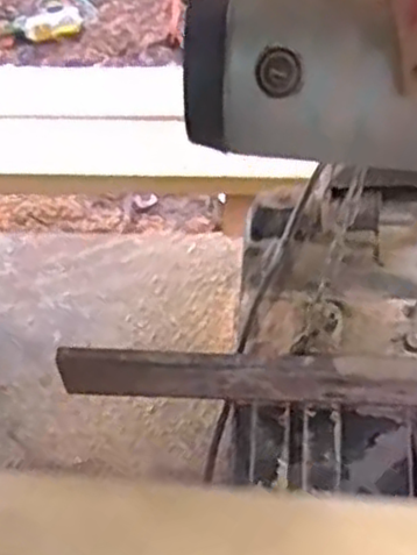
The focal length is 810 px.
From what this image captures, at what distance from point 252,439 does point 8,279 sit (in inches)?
12.43

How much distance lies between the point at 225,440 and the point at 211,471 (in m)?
0.03

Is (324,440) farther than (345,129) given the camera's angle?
Yes

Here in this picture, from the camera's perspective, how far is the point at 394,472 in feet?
2.10

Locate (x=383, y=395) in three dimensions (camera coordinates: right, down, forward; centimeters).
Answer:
(14.4, 9.6, 65.4)

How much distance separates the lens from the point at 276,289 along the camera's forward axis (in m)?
0.73

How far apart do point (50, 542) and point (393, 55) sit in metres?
0.43

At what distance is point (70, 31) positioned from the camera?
2.21 meters

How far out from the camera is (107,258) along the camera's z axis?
83.9 centimetres

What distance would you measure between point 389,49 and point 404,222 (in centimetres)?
29.4

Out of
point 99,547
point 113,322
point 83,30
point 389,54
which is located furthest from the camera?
point 83,30

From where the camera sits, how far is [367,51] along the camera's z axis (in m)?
0.47

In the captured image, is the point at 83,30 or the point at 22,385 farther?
the point at 83,30

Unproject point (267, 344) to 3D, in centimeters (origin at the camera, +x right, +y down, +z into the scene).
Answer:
(5.2, 6.0, 72.1)

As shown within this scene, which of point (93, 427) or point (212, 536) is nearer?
point (212, 536)

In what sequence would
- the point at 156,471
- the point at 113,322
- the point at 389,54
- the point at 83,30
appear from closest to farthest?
1. the point at 389,54
2. the point at 156,471
3. the point at 113,322
4. the point at 83,30

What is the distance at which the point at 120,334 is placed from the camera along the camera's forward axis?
0.80 m

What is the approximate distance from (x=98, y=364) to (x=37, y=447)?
140 mm

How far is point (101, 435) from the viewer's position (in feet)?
2.46

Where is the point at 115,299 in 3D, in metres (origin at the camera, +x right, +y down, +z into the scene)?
(-0.092, 0.023, 0.820)

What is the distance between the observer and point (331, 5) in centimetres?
47.5

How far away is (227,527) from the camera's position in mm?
617

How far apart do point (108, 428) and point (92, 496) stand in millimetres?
124
